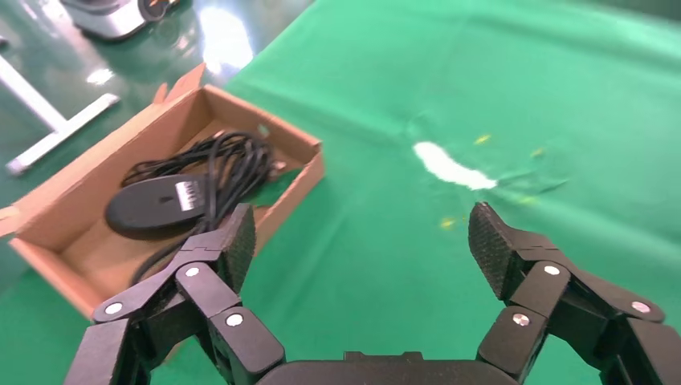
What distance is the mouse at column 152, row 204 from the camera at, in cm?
Approximately 33.6 cm.
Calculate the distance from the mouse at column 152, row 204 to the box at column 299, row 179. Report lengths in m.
Approximately 0.143 m.
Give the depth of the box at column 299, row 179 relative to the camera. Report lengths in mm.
Around 342 mm.
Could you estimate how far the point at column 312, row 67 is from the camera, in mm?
The depth is 489 mm.
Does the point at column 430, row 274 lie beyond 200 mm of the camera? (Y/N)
Y.
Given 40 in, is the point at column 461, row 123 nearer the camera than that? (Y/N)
Y.
